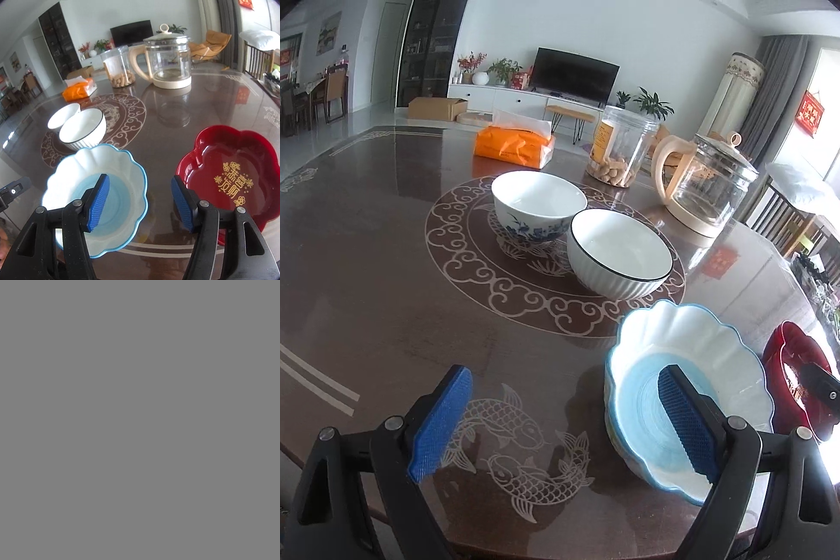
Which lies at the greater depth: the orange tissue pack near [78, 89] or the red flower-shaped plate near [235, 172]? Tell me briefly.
That would be the orange tissue pack.
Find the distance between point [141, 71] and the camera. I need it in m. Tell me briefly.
About 0.432m.
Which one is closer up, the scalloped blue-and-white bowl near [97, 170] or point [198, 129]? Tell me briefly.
The scalloped blue-and-white bowl near [97, 170] is closer to the camera.
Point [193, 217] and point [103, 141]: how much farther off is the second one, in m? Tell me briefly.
Just about 0.236m.
